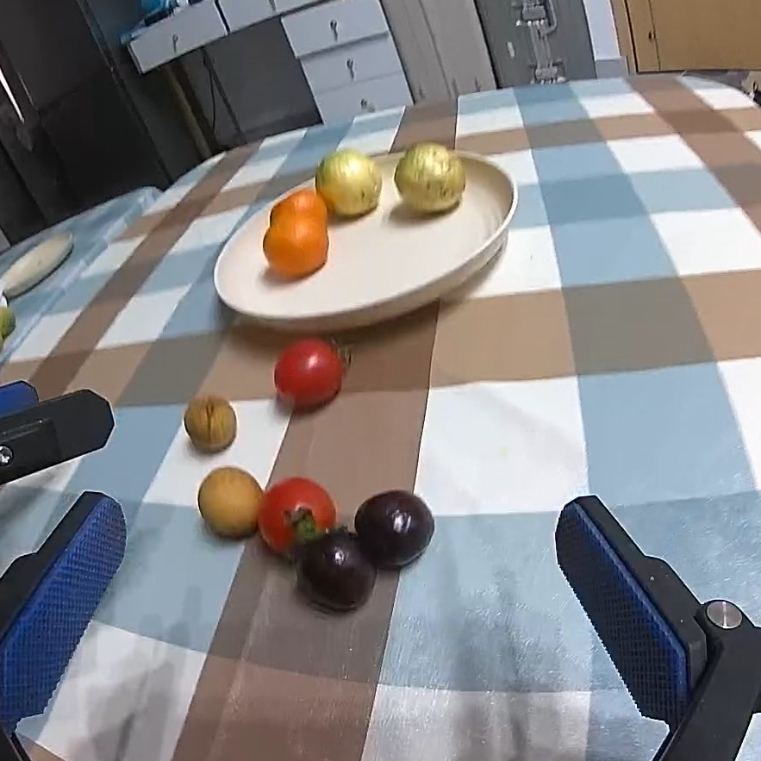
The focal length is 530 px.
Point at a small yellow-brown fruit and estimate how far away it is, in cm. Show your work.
Pixel: (211, 422)
Opposite edges: (210, 396), (210, 452)
Span in the image = 452 - 396 = 56 px
True span ≈ 2.7 cm
Depth = focal length * true span / span in the image = 530 * 2.7 / 56 = 25.6 cm
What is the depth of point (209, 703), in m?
0.15
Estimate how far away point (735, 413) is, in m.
0.17
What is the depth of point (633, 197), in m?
0.30
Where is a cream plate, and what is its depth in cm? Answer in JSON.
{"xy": [393, 259], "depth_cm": 32.1}
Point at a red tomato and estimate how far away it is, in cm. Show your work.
Pixel: (297, 508)
Opposite edges: (259, 530), (328, 493)
Span in the image = sqrt((328 - 259)^2 + (530 - 493)^2) = 78 px
True span ≈ 2.8 cm
Depth = focal length * true span / span in the image = 530 * 2.8 / 78 = 19.0 cm
